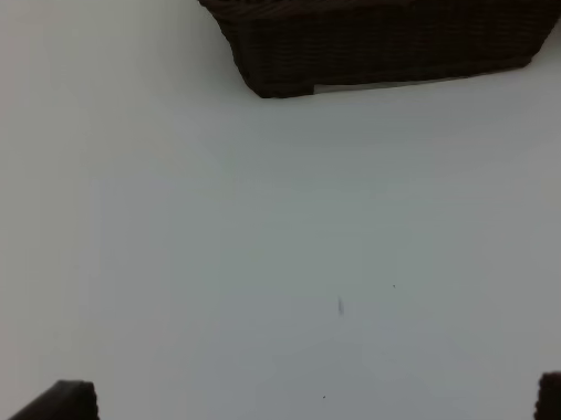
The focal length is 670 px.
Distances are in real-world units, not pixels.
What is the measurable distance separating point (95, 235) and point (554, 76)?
0.367 meters

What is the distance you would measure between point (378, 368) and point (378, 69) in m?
0.241

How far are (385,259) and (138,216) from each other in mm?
165

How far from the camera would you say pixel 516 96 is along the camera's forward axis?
1.693 ft

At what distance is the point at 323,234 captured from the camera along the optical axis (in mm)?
433

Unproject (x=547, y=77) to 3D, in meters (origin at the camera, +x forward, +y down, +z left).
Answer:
(0.529, -0.103, -0.209)

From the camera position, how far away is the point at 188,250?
428 millimetres

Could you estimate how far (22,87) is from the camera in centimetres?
54.2

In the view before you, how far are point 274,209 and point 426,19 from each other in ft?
0.555

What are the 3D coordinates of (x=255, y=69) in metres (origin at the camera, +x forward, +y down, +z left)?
(0.498, -0.103, 0.019)

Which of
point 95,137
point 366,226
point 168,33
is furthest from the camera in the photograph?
point 168,33

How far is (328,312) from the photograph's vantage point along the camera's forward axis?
1.292 ft

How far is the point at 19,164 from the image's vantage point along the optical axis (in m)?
0.485

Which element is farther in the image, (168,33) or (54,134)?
(168,33)

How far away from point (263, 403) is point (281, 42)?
0.250m

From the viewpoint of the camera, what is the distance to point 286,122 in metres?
0.506

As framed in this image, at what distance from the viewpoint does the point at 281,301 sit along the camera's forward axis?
400mm

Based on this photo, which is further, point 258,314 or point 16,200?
point 16,200

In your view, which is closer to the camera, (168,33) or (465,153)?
(465,153)

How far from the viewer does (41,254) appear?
430 millimetres

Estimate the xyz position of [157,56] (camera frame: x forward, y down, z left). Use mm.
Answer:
(564, -126, 101)

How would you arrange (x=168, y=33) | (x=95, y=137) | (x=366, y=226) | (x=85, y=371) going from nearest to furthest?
(x=85, y=371) < (x=366, y=226) < (x=95, y=137) < (x=168, y=33)

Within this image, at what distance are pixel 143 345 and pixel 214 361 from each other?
0.043m
